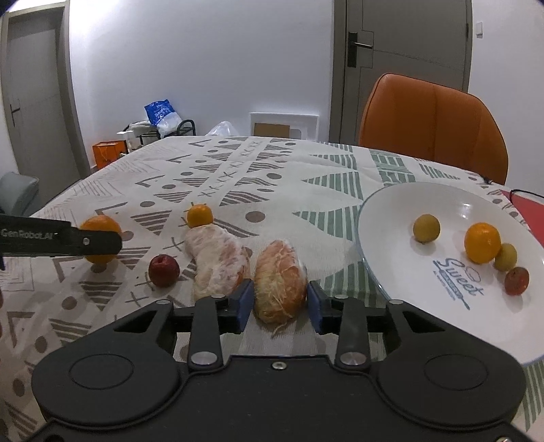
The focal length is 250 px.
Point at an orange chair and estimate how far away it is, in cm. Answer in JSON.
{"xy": [432, 126], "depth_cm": 58.3}
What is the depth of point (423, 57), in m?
1.10
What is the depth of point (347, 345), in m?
0.06
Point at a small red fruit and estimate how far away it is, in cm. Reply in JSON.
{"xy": [164, 270], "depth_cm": 17.1}
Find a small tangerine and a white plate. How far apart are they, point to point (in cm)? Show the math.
Small tangerine: pixel (200, 215), depth ≈ 22.0 cm
White plate: pixel (384, 207), depth ≈ 20.9 cm
Difference in the image plane ≈ 16.3 cm
Depth difference = 22.0 - 20.9 = 1.1 cm
Distance = √(difference in the image plane² + depth difference²) = √(16.3² + 1.1²) = 16.3 cm
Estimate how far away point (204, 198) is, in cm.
26.4
